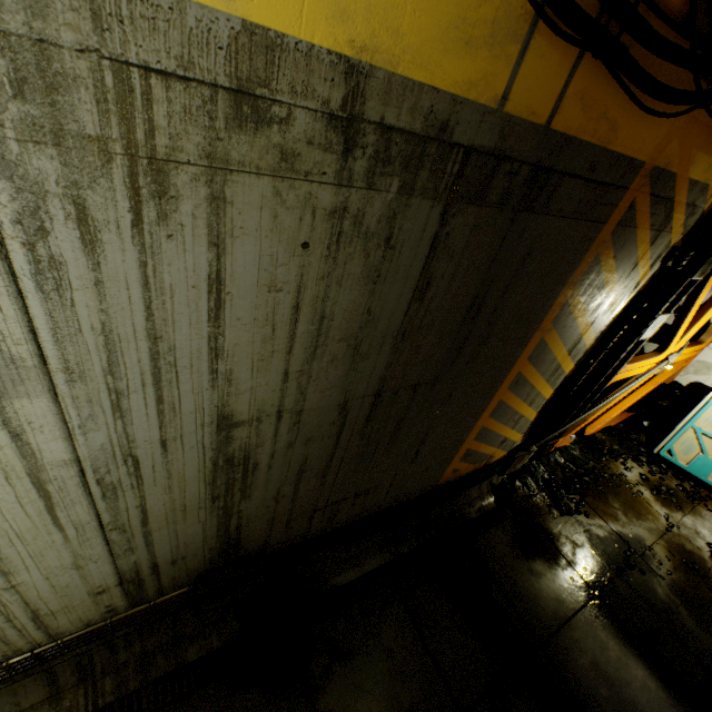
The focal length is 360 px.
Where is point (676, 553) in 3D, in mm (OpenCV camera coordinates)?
(5955, 3664, 6605)

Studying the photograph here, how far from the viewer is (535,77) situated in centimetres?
187

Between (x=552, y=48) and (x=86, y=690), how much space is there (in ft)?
20.7

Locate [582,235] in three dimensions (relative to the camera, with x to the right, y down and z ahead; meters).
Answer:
(1.91, -1.02, 3.01)

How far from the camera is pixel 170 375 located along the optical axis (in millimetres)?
1963

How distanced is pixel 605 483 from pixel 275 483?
7.67m

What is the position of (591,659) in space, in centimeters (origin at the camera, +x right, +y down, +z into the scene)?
(321, 413, 486)

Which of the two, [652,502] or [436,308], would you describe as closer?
[436,308]

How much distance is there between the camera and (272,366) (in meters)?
2.28

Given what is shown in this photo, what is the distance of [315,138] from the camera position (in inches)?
61.2

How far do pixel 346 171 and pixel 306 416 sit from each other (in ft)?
5.77

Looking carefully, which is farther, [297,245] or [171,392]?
[171,392]

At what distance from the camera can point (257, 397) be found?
94.1 inches

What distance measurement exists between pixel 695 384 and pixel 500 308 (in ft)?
30.4

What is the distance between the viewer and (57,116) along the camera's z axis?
115cm

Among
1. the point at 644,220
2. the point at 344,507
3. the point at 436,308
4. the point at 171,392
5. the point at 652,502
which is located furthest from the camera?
the point at 652,502

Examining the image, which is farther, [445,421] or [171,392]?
[445,421]

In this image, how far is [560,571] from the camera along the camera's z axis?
18.9 ft

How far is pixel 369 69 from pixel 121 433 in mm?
2235

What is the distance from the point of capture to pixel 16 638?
9.19ft

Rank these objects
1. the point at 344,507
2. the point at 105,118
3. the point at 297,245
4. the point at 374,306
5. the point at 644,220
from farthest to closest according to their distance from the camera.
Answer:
the point at 344,507 > the point at 644,220 > the point at 374,306 > the point at 297,245 > the point at 105,118

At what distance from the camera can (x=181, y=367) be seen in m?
1.96

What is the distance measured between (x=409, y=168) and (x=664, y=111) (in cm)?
215
